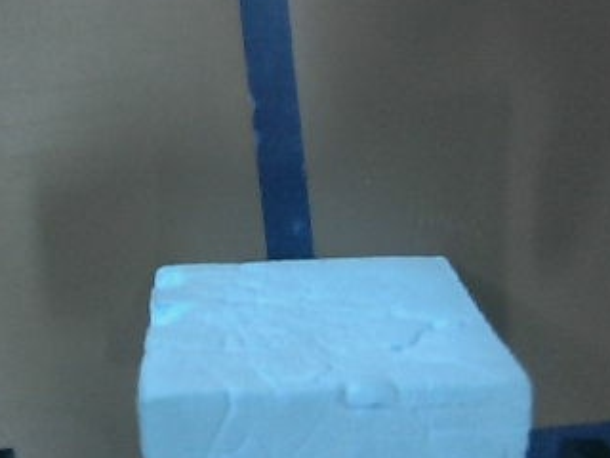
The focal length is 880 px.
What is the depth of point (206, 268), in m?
0.185
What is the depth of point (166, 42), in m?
0.180
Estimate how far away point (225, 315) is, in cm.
16.1
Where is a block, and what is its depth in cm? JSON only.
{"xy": [336, 405], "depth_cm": 13.3}
